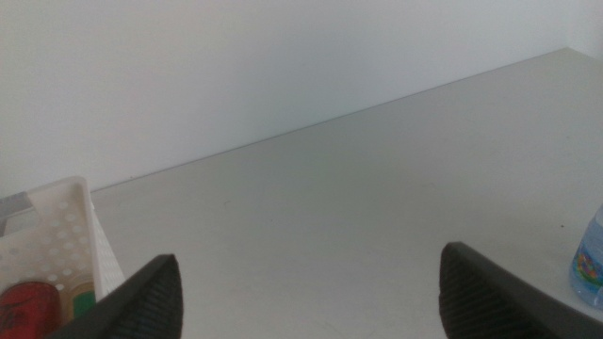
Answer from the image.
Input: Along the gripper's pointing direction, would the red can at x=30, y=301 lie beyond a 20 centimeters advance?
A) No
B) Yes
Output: B)
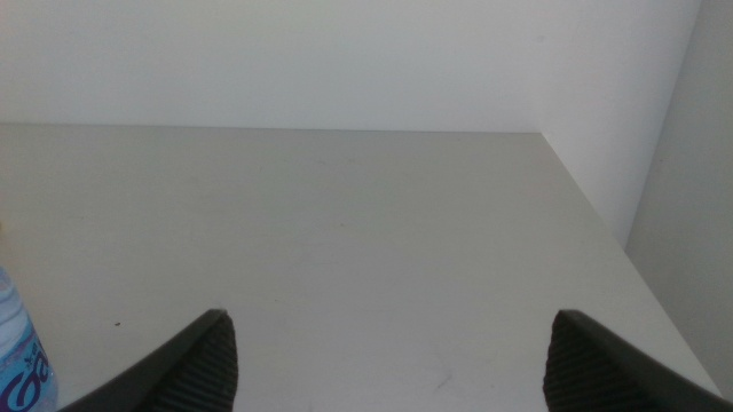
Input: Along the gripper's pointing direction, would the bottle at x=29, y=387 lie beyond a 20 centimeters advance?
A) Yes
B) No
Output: B)
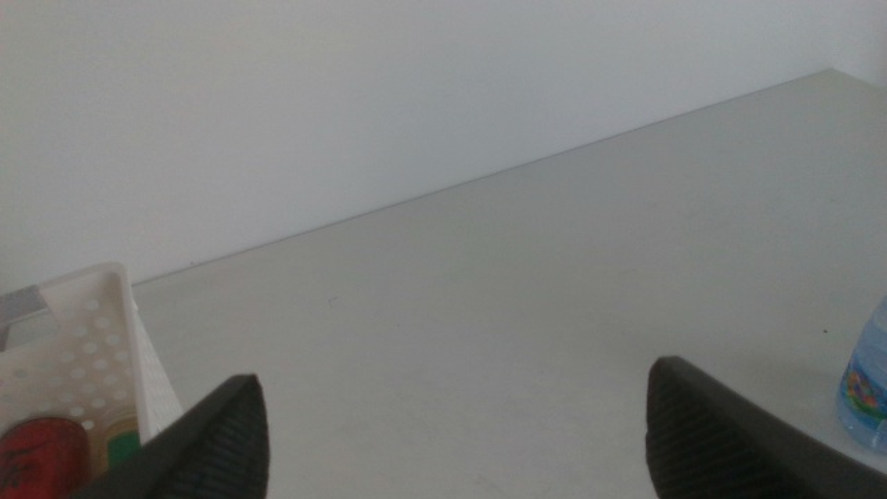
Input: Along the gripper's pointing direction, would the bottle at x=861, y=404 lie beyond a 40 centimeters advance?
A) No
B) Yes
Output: A)
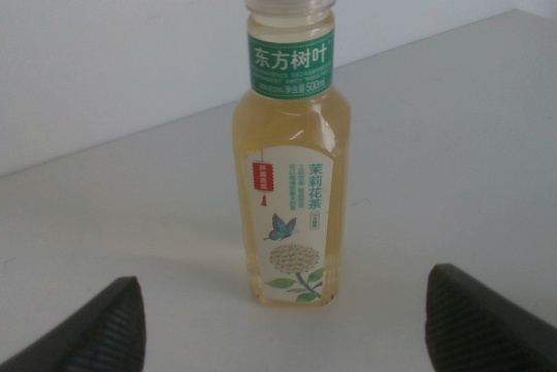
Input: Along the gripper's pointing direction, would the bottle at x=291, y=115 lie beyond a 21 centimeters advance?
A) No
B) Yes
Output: A)
